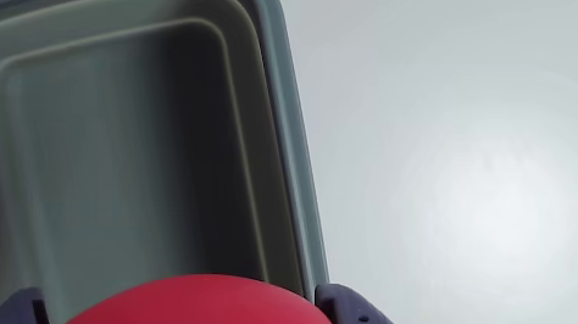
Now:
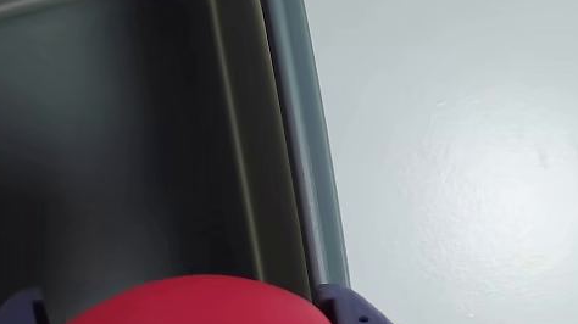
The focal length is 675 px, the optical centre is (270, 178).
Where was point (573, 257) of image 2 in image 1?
[519, 244]
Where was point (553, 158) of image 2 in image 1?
[498, 163]
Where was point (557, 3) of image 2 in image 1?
[503, 35]
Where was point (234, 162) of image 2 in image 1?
[240, 165]
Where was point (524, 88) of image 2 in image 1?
[474, 106]
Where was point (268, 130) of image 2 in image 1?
[264, 138]
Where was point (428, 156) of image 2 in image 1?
[394, 162]
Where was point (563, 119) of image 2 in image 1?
[508, 131]
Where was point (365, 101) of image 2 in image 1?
[343, 119]
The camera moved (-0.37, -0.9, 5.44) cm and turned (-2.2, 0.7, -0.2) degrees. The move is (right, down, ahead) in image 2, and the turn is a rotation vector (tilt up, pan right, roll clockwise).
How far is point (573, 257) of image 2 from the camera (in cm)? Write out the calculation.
Same point in image 1: (519, 244)
Lens distortion: too large to triangulate
Depth ≈ 20.0 cm
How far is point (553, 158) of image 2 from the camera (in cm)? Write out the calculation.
Same point in image 1: (498, 163)
Lens distortion: too large to triangulate
Depth ≈ 19.9 cm
